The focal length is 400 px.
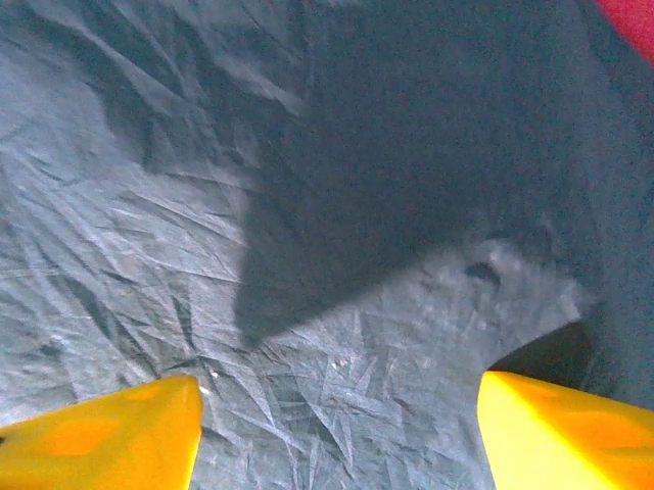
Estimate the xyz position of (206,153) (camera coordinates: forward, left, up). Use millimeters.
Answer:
(81, 25, 19)

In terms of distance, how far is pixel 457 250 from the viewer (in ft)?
0.29

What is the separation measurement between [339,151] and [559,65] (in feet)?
0.15

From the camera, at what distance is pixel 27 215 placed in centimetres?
8.5

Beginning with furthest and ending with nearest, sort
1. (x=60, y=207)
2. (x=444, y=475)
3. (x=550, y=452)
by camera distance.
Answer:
1. (x=444, y=475)
2. (x=60, y=207)
3. (x=550, y=452)

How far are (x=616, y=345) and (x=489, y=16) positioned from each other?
81 millimetres

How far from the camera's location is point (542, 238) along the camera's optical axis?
8.9 cm

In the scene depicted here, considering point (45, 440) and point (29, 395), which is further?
point (29, 395)

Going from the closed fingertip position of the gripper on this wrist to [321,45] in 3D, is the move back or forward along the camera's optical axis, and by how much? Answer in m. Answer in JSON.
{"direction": "back", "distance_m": 0.018}

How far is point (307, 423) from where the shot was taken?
0.344 ft

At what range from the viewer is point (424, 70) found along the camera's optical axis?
77 millimetres

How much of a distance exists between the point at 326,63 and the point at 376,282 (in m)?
0.05

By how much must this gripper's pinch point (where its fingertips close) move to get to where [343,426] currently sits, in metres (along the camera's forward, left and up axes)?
(0.012, -0.002, -0.012)

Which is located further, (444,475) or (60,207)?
(444,475)

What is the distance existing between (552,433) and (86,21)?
4.23 inches

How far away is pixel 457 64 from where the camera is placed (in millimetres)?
77

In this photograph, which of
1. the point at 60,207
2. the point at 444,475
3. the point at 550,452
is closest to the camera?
the point at 550,452

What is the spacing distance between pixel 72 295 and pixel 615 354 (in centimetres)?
13.1

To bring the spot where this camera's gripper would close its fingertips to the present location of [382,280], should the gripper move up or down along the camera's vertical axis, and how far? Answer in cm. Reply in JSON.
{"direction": "up", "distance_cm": 2.7}

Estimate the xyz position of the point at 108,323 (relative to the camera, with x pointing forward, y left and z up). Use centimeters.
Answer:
(9.5, 5.3, -1.9)

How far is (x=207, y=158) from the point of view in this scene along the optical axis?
0.268 feet

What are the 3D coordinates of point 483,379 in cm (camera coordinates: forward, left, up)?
(9.1, -3.5, -3.1)

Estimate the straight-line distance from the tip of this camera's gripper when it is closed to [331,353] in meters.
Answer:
0.01

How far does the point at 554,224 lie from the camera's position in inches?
3.47

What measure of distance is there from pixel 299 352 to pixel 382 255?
0.104 feet

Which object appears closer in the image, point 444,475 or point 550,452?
point 550,452

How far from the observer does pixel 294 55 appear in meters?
0.08
